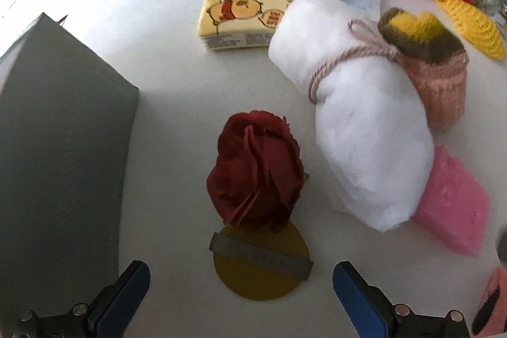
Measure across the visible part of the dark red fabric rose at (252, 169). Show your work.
Actual size ≈ 3.8 cm
Edge pixels: (217, 159), (302, 184)
Size in the image = √((302 - 217)² + (184 - 159)²) = 89 px
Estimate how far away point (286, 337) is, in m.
0.115
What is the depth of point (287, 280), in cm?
11.3
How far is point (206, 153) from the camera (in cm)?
12.7
